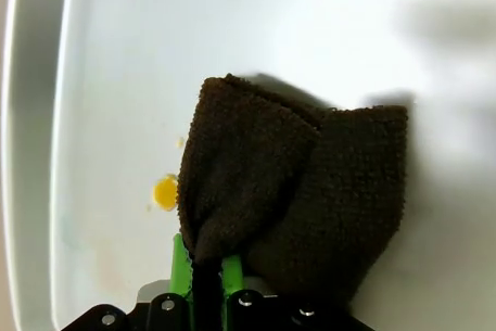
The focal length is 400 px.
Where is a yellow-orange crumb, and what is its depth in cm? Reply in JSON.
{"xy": [165, 190], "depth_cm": 17.9}
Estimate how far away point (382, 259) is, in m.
0.130
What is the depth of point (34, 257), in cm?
23.2
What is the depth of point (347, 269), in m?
0.116
